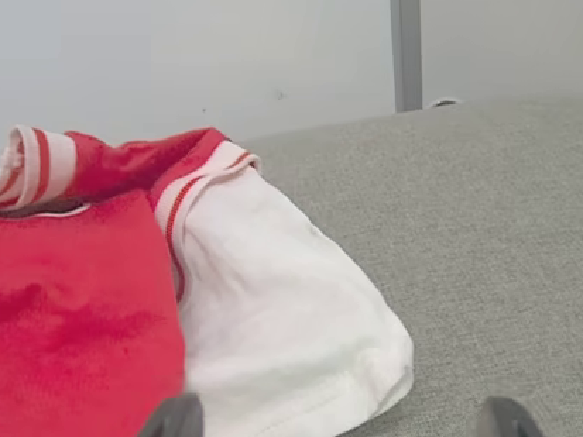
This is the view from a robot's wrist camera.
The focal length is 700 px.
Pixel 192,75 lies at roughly 0.590 m from the camera.
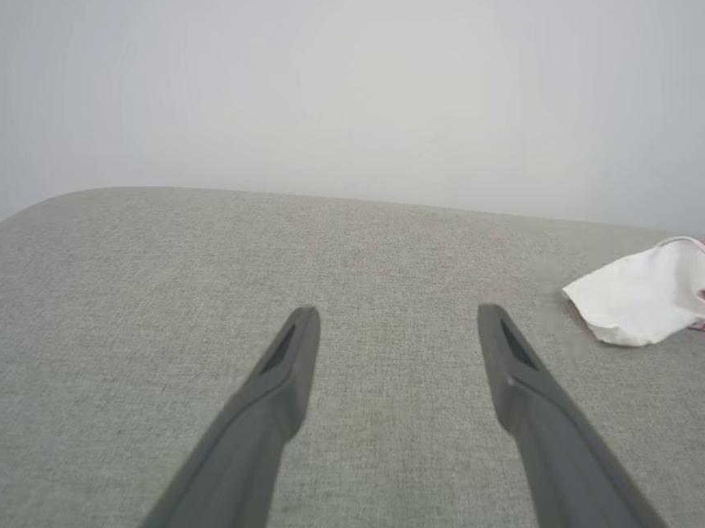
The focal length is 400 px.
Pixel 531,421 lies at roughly 0.067 m from the camera.
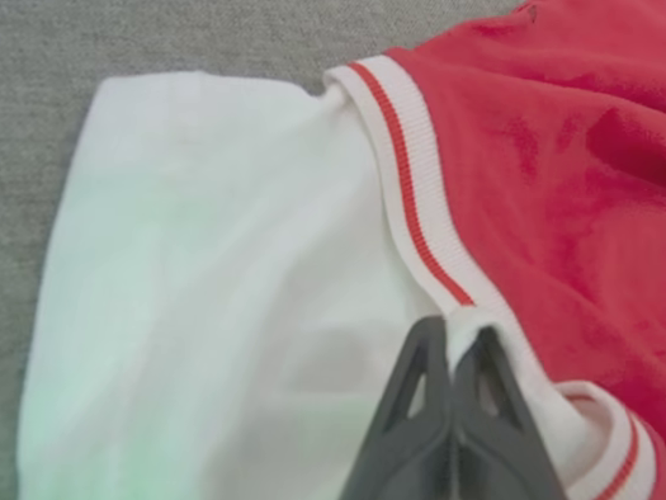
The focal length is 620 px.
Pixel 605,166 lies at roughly 0.169 m from the camera.
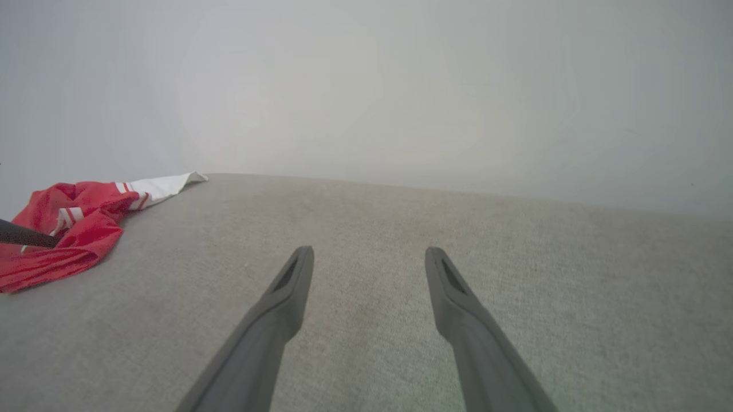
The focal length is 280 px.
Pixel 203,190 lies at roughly 0.442 m from the camera.
